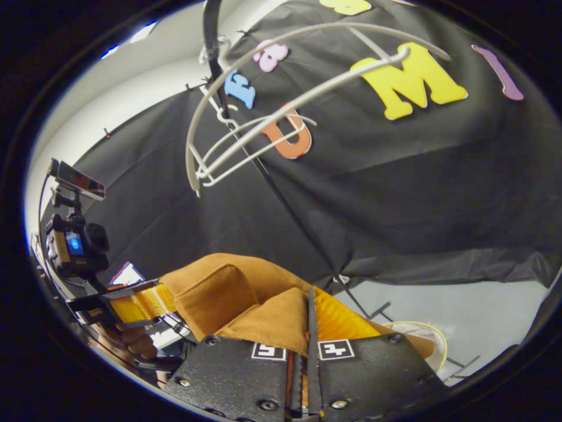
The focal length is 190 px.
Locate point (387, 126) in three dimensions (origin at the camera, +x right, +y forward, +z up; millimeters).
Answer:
(381, 544, 359)

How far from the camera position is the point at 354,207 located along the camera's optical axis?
84.0 cm

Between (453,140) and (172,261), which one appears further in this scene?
(172,261)

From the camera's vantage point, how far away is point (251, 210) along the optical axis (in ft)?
3.47

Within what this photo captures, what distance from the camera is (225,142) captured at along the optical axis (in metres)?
0.89

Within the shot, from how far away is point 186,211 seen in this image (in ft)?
3.61

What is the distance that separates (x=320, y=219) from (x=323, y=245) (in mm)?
186

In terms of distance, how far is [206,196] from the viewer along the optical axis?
107.5 cm

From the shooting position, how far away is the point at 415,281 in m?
0.89

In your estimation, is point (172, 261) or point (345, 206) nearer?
point (345, 206)

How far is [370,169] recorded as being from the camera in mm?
685

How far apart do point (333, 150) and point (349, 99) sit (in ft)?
0.84

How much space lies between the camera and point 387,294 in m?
0.99

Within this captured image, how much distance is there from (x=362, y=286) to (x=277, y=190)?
1.00 m

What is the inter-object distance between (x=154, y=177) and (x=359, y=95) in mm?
1152

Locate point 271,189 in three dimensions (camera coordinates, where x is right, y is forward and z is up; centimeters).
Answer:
(-4.6, 91.2, 12.2)

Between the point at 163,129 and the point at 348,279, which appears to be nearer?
the point at 163,129

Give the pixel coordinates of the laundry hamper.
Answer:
(439, 340)
